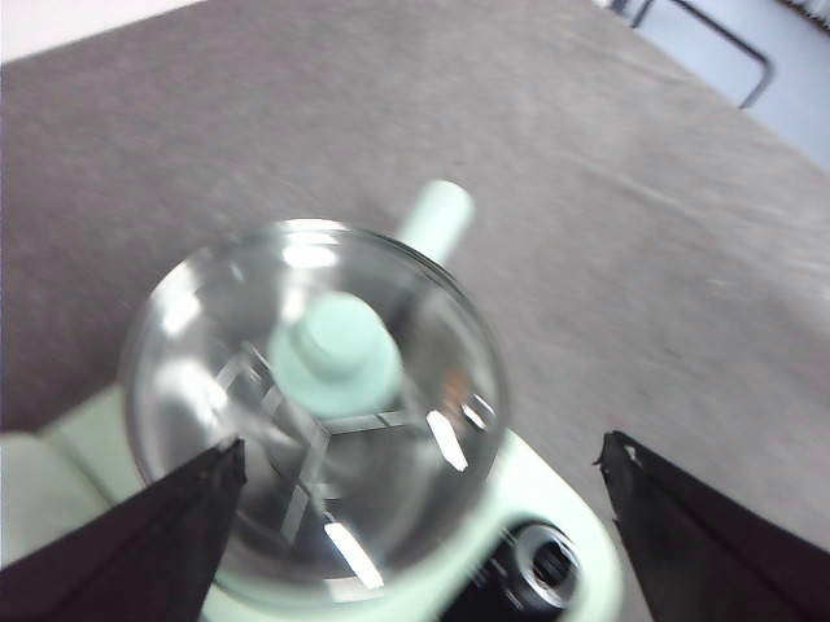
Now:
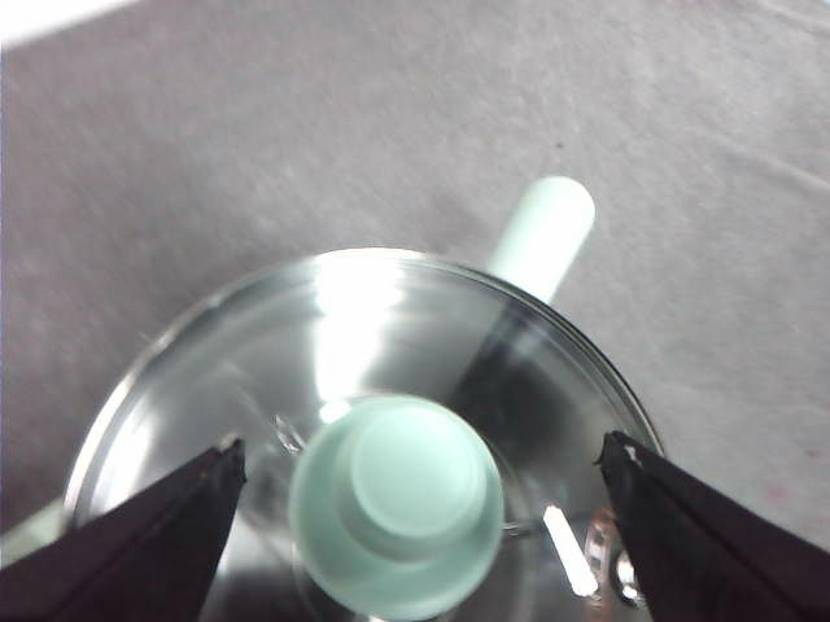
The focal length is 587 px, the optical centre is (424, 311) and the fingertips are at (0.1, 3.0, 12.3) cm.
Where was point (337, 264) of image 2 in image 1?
[293, 232]
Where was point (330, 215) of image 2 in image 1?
[272, 212]
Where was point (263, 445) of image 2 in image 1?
[240, 364]
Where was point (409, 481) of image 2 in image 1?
[344, 333]
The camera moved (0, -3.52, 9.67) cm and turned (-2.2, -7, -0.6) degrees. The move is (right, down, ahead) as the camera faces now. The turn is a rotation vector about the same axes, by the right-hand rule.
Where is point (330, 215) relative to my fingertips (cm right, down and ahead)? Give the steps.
In image 1: (272, 212)
Lens distortion: small
Corrected for the turn = (272, 212) rotated by (2.2, 7, 0.6) degrees = (347, 190)
Disparity in y = 190 - 215 = -25 px
Pixels from centre = 190 - 311 = -121 px
Depth = (focal length * move down - pixels from centre * move ahead) / disparity = (587 * (-3.52) - (-121) * 9.67) / (-25) = (-2066.24 - (-1170.07)) / (-25) = -896.17 / (-25) = 35.8 cm
Right of the camera = (x - centre x) * depth / focal length = (330 - 424) * 35.8 / 587 = -5.7 cm
Down from the camera = (y - centre y) * depth / focal length = (215 - 311) * 35.8 / 587 = -5.9 cm
Offset = (right, down, depth) - fingertips = (-5.7, -5.9, 35.8) - (0.1, 3.0, 12.3) = (-5.8, -8.9, 23.5) cm
Between the fingers? no
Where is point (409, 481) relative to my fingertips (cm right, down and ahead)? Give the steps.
In image 1: (344, 333)
Lens distortion: small
Corrected for the turn = (344, 333) rotated by (2.2, 7, 0.6) degrees = (416, 310)
Disparity in y = 310 - 481 = -171 px
Pixels from centre = 310 - 311 = -1 px
Depth = (focal length * move down - pixels from centre * move ahead) / disparity = (587 * (-3.52) - (-1) * 9.67) / (-171) = (-2066.24 - (-9.67)) / (-171) = -2056.57 / (-171) = 12.0 cm
Right of the camera = (x - centre x) * depth / focal length = (409 - 424) * 12.0 / 587 = -0.3 cm
Down from the camera = (y - centre y) * depth / focal length = (481 - 311) * 12.0 / 587 = 3.5 cm
Offset = (right, down, depth) - fingertips = (-0.3, 3.5, 12.0) - (0.1, 3.0, 12.3) = (-0.4, 0.5, -0.3) cm
Between the fingers? yes
